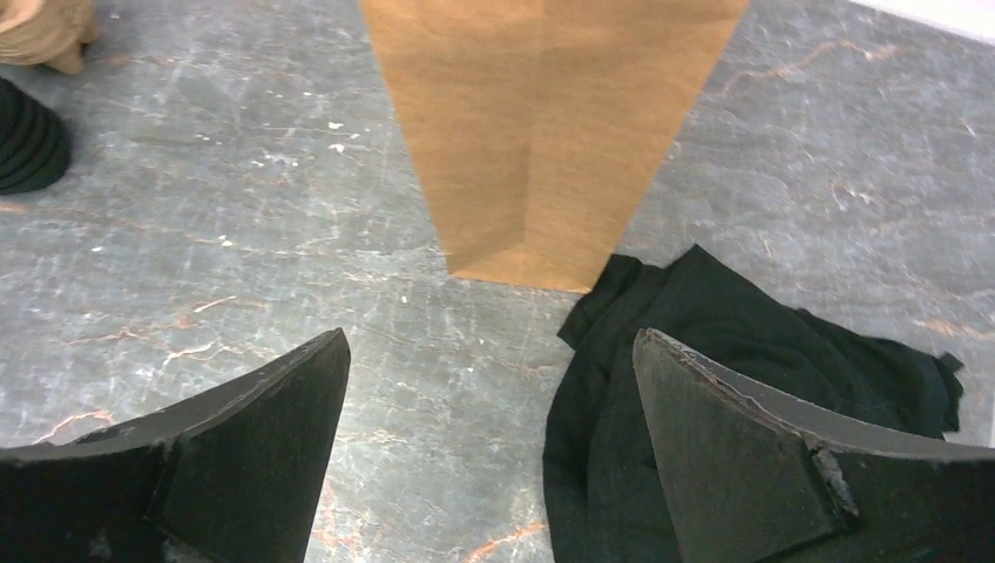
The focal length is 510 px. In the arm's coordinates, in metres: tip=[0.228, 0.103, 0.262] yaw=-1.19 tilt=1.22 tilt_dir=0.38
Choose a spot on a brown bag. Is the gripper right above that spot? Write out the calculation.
Brown bag: at (543, 87)
Spot straight below the gripper: (489, 413)
Offset right in the image ≈ 0.020 m
Offset up in the image ≈ 0.105 m
Image right, in the arm's axes = (cos(yaw), sin(yaw)) = (cos(-1.19), sin(-1.19)) = (0.372, -0.928)
Image up, in the arm's axes = (-sin(yaw), cos(yaw)) = (0.928, 0.372)
Move = offset right × image right + offset up × image up = 0.020 × (0.372, -0.928) + 0.105 × (0.928, 0.372) = (0.105, 0.020) m
Target = tip + move = (0.228, 0.103) + (0.105, 0.020) = (0.333, 0.123) m
Distance to move = √(0.105² + 0.020²) = 0.107 m
Lined up (within 0.02 m)? 0.107 ≥ 0.02, so no
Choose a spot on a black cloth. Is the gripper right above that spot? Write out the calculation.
Black cloth: at (872, 380)
Spot straight below the gripper: (489, 413)
Offset right in the image ≈ 0.272 m
Offset up in the image ≈ 0.019 m
Image right, in the arm's axes = (cos(yaw), sin(yaw)) = (cos(-1.19), sin(-1.19)) = (0.372, -0.928)
Image up, in the arm's axes = (-sin(yaw), cos(yaw)) = (0.928, 0.372)
Move = offset right × image right + offset up × image up = 0.272 × (0.372, -0.928) + 0.019 × (0.928, 0.372) = (0.119, -0.245) m
Target = tip + move = (0.228, 0.103) + (0.119, -0.245) = (0.347, -0.142) m
Distance to move = √(0.119² + (-0.245)²) = 0.272 m
Lined up (within 0.02 m)? 0.272 ≥ 0.02, so no
